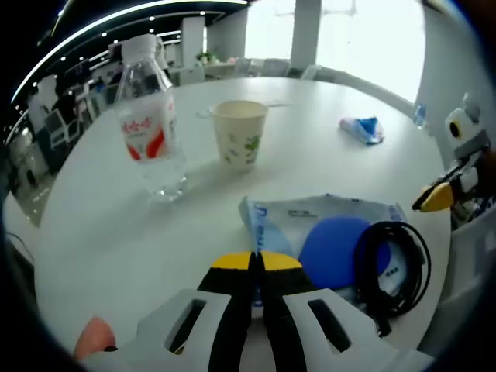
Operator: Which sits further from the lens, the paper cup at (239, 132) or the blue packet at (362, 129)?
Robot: blue packet
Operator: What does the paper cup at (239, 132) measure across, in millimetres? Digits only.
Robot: 57
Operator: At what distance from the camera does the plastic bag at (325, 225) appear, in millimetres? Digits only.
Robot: 145
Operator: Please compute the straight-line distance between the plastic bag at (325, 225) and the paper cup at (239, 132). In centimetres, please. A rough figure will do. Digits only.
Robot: 13
